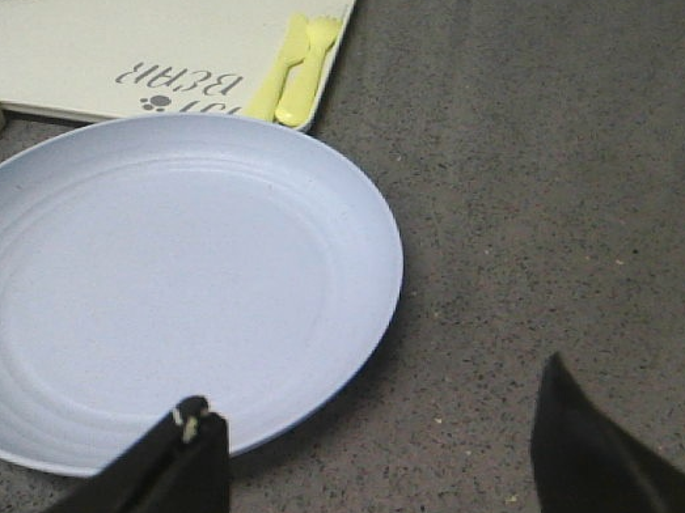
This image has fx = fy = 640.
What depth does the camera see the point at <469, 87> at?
Looks like 18.9 in.

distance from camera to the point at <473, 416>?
About 11.4 in.

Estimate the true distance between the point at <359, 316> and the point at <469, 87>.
It's about 9.8 in.

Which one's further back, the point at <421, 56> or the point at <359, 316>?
I think the point at <421, 56>.

